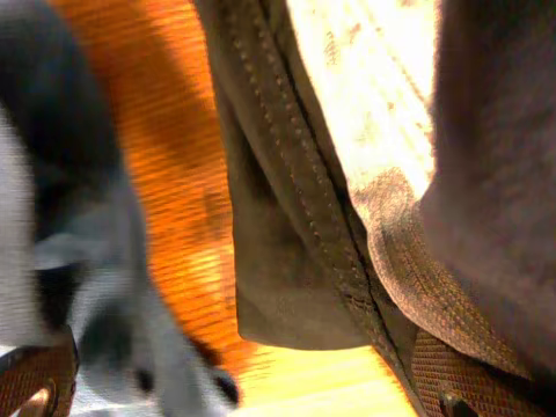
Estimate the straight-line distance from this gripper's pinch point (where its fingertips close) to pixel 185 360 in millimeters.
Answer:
56

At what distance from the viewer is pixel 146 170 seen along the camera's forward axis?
0.395 feet

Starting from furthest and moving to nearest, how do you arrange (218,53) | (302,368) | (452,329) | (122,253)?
(302,368)
(122,253)
(218,53)
(452,329)

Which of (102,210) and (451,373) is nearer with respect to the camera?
(451,373)

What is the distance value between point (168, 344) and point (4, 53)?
0.356 ft

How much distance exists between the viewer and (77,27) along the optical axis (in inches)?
4.22

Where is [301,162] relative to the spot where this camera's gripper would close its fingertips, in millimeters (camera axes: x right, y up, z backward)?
(13, 48, -13)

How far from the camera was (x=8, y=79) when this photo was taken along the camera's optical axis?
106mm

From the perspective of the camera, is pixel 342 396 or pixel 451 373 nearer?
pixel 451 373

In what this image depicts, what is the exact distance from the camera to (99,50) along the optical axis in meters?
0.11

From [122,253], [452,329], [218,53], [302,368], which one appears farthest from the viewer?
[302,368]

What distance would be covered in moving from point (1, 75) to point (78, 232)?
0.170ft

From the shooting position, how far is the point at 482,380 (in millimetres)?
72

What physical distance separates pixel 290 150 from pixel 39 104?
0.256ft

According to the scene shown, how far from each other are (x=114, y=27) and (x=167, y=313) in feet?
0.32

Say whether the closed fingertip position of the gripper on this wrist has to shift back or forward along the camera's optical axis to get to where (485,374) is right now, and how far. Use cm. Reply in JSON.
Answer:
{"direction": "back", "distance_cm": 2.3}

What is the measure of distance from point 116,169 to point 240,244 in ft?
0.15

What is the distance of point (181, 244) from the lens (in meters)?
0.13

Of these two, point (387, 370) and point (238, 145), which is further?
point (387, 370)

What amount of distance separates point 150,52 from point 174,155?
3.2cm

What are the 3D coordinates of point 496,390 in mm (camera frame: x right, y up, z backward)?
(38, -32, -68)

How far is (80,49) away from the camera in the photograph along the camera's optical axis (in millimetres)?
108

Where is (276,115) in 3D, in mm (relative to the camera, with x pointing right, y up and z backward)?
(-1, 26, -104)

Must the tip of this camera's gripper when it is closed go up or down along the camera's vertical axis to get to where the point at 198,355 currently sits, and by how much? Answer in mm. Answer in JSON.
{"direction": "down", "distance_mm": 21}

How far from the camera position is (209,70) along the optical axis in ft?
0.37

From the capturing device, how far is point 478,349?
0.240 feet

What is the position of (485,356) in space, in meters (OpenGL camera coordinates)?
(0.038, -0.027, -0.072)
